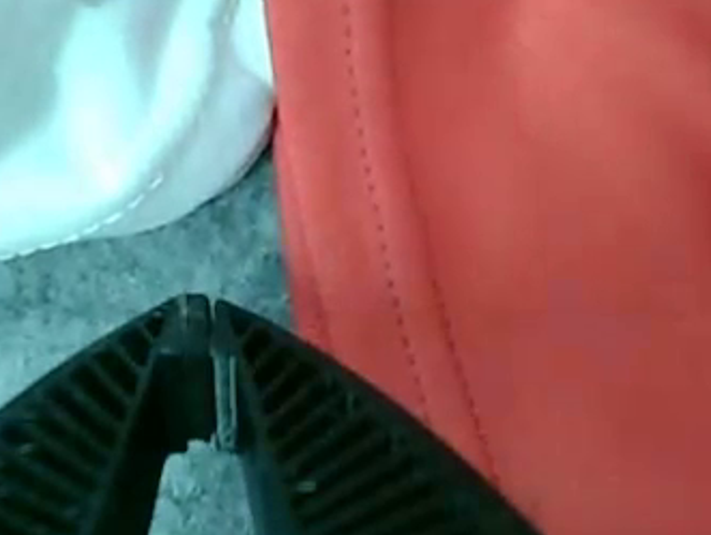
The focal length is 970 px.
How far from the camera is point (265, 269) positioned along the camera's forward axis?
0.464ft

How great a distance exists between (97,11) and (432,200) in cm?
5.5

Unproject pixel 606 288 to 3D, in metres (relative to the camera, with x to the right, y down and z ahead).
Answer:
(0.033, 0.003, 0.136)

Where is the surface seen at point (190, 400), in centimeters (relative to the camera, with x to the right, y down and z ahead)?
(-2.0, 1.6, 11.9)

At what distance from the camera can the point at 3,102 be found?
104mm

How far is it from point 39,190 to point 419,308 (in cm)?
5.3

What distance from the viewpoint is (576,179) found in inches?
5.36

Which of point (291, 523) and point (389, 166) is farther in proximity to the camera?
point (389, 166)

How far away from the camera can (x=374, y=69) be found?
13.1cm

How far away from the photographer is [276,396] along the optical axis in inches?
4.37

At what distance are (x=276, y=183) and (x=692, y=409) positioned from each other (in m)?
0.063

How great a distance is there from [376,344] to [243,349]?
0.91 inches

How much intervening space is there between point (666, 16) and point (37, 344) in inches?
3.89

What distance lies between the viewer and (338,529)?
0.298 feet

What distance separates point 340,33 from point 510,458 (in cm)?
6.1

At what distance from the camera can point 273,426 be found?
0.105 metres

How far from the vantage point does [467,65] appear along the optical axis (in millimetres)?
135

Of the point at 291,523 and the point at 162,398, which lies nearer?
the point at 291,523

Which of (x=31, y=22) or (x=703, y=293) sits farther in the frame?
(x=703, y=293)

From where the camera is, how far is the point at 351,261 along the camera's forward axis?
13.5 centimetres

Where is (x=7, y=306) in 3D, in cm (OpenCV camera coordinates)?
(-5.0, 0.6, 13.9)
